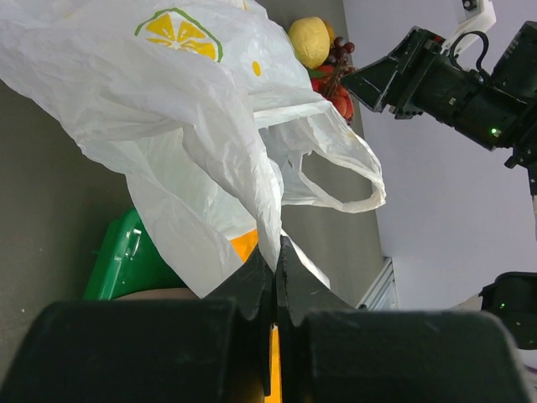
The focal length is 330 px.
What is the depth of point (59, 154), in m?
0.30
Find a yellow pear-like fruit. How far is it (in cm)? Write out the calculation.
Pixel: (308, 33)
Opposite edges: (302, 18), (320, 64)
Apparent span = √((320 − 302)² + (64 − 18)²) = 49 px
Actual span ≈ 7.4 cm
Distance = focal length × actual span / apparent span = 330 × 7.4 / 49 = 49.8 cm
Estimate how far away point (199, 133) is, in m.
0.12
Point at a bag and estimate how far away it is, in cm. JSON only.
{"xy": [164, 88], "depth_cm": 12.2}
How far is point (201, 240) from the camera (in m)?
0.16
